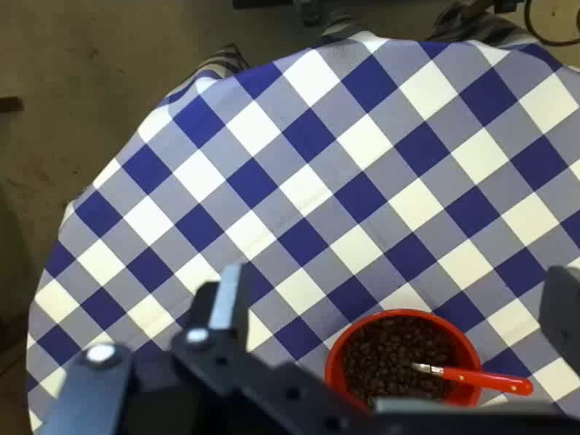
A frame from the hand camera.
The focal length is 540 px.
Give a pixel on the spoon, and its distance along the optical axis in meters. column 472, row 376, 0.559 metres
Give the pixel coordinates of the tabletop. column 361, row 248
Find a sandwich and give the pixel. I can't answer that: there isn't a sandwich in the photo.
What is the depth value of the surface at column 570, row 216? 0.567 metres.
